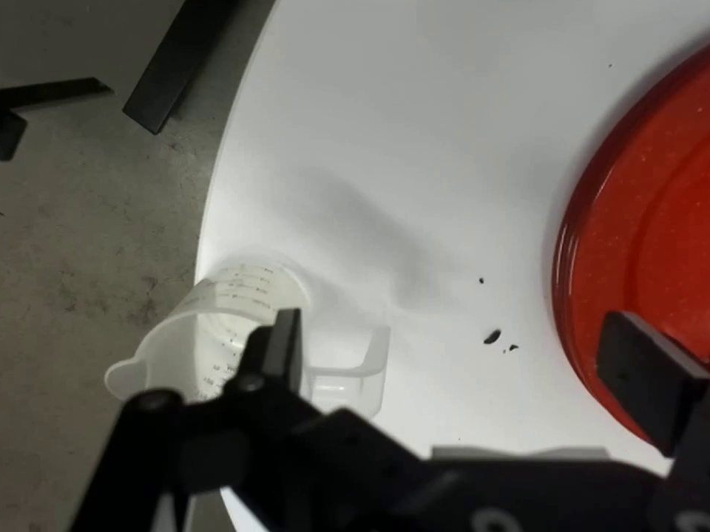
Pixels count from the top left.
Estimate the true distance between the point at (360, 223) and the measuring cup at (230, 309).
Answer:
about 3.9 in
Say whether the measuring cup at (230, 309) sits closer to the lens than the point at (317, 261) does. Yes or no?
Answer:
yes
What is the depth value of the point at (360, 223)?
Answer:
about 12.1 in
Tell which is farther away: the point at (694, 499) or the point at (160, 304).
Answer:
the point at (160, 304)
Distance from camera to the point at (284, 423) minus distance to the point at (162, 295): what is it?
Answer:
about -42.7 in
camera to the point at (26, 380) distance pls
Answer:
about 50.0 in
